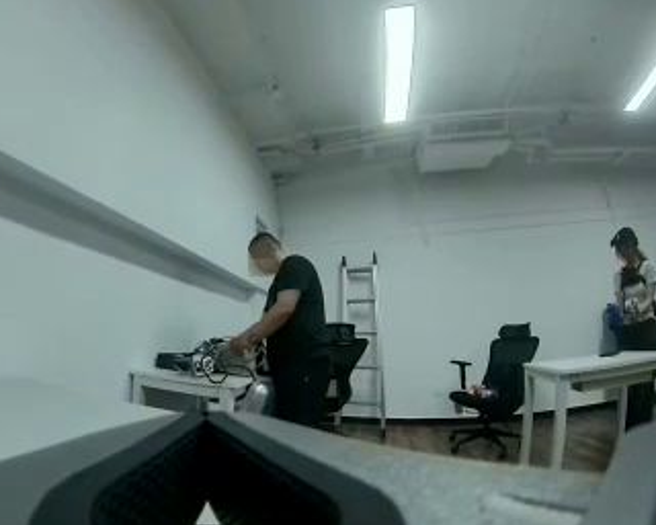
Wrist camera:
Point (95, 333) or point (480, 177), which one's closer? Pretty sure it's point (95, 333).
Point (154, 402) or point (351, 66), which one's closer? Pretty sure it's point (154, 402).
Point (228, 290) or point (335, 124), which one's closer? Pretty sure it's point (228, 290).
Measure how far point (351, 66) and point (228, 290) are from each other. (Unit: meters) I get 2.17 m.
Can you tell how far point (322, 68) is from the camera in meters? That's 2.49 m.
